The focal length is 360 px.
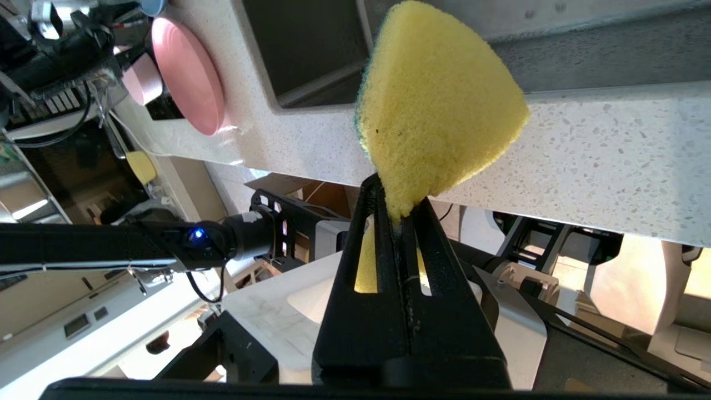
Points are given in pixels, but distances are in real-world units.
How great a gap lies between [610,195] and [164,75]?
720 millimetres

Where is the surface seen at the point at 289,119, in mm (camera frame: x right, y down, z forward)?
(-91, -111, 496)

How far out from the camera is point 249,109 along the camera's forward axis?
565 mm

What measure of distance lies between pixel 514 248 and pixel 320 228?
1.838ft

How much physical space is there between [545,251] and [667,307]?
342 mm

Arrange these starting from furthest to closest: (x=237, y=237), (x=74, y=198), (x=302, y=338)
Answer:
(x=74, y=198)
(x=237, y=237)
(x=302, y=338)

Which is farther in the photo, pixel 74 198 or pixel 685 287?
pixel 74 198

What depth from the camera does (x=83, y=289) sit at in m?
3.203

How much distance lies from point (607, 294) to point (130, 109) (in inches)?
58.07

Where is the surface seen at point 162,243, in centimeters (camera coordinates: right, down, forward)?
(-29.8, 6.8, 55.0)

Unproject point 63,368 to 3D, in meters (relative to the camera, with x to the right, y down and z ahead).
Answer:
(-2.327, 1.348, 2.835)

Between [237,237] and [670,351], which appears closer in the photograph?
[237,237]

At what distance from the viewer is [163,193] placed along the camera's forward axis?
1.299 meters

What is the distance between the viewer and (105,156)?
49.08 inches

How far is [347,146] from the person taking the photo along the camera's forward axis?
0.431 meters

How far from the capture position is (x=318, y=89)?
1.810 ft

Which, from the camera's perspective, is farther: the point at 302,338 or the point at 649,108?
the point at 302,338

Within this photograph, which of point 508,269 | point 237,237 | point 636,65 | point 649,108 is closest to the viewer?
point 649,108

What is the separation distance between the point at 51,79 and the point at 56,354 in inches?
127.51

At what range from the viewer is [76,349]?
2.867 meters

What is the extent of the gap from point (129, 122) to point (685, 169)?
1.390 meters

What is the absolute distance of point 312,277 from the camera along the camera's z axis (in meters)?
0.417

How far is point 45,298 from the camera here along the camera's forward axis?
3.024m
